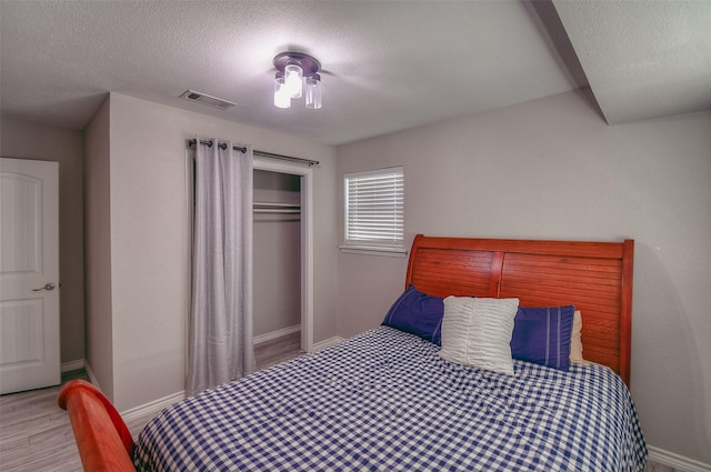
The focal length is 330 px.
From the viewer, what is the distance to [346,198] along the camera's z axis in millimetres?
3984

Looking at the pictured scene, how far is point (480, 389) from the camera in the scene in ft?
5.65

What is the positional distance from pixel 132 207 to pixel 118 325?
0.90m

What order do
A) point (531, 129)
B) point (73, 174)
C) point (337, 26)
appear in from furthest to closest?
1. point (73, 174)
2. point (531, 129)
3. point (337, 26)

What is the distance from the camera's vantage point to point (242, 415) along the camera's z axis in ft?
4.85

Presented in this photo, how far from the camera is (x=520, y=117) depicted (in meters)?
2.59

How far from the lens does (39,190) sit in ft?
10.1

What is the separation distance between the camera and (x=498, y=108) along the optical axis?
2.69 m

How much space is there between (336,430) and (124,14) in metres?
2.09

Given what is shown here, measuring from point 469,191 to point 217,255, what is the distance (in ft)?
7.49

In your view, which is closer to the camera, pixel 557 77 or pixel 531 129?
pixel 557 77

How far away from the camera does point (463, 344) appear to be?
2029 millimetres

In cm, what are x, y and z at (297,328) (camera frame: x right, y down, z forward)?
(-83, 131, 466)

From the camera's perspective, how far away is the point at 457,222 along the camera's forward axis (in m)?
2.98

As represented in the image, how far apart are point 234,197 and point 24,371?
2.51 meters

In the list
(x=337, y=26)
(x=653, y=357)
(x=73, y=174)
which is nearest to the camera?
(x=337, y=26)

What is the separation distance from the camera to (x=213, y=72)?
82.1 inches

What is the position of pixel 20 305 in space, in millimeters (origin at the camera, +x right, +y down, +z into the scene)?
(-3083, 644, 3031)

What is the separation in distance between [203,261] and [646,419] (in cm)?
340

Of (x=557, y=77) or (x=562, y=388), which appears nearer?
(x=562, y=388)

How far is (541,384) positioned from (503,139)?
1845mm

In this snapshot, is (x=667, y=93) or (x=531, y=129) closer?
(x=667, y=93)

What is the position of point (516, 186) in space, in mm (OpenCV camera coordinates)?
(1282, -399, 2631)
